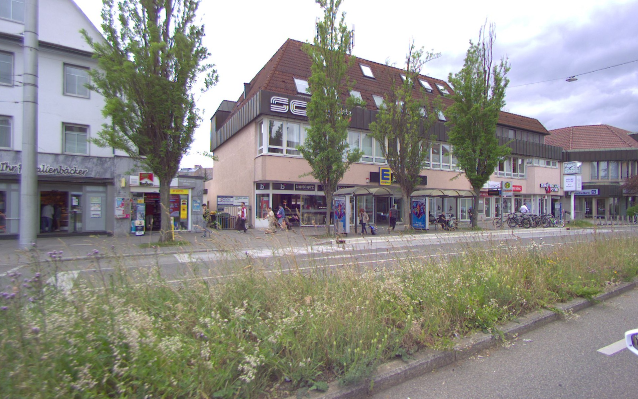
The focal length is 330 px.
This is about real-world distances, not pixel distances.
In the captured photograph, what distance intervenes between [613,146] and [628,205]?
31.1ft

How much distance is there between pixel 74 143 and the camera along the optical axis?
57.7 feet

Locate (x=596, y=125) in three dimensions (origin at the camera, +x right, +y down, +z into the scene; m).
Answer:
(36.23, -9.28, 42.73)

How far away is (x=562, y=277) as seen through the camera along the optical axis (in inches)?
195

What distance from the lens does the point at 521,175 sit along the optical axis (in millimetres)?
37054

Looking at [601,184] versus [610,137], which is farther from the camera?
[610,137]

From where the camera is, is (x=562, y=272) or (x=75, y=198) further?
(x=75, y=198)

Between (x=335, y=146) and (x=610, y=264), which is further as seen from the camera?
(x=335, y=146)

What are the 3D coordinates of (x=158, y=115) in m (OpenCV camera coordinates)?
(-6.49, -3.27, 13.45)

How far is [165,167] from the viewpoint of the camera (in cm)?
1413

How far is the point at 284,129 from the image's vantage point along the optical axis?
2217cm

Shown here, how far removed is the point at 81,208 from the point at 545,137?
5244 cm

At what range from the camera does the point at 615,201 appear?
3978 cm

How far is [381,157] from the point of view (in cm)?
2626

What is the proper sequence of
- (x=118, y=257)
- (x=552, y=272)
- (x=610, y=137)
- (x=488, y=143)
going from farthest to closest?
(x=610, y=137) > (x=488, y=143) > (x=118, y=257) > (x=552, y=272)

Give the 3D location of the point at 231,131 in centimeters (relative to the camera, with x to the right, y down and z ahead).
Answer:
(-730, -547, 2769)

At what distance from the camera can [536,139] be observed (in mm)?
40308

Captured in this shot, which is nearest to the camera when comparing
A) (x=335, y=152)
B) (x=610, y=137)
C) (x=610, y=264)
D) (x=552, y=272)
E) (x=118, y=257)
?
(x=552, y=272)

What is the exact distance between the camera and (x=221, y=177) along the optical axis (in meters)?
31.3

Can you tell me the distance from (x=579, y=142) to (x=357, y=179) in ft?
114

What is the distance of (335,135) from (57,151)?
14.7 meters

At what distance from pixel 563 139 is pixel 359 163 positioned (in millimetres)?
33953

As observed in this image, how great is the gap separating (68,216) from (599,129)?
56130 millimetres
